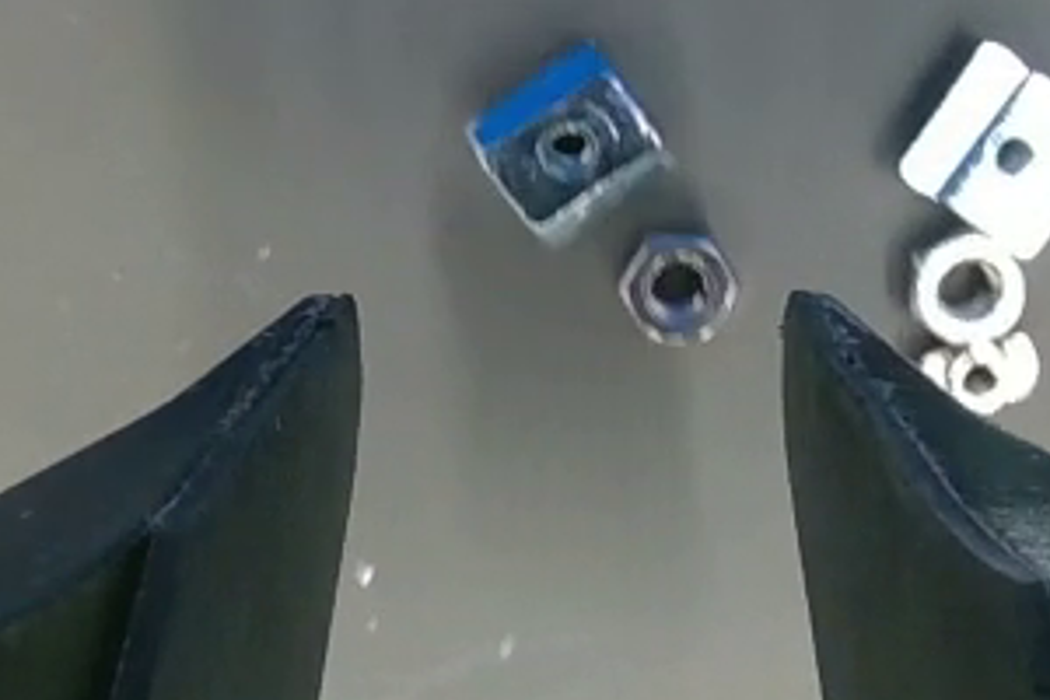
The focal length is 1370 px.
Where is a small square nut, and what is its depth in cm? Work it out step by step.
Position in the image: (565, 141)
Edge pixels: (502, 194), (630, 97)
Size in the image = sqrt((630 - 502)**2 + (194 - 97)**2) = 161 px
True size ~ 1.9 cm
Depth = focal length * true size / size in the image = 1370 * 1.9 / 161 = 16.2 cm
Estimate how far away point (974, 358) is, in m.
0.171
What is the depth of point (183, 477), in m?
0.093
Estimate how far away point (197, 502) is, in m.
0.089
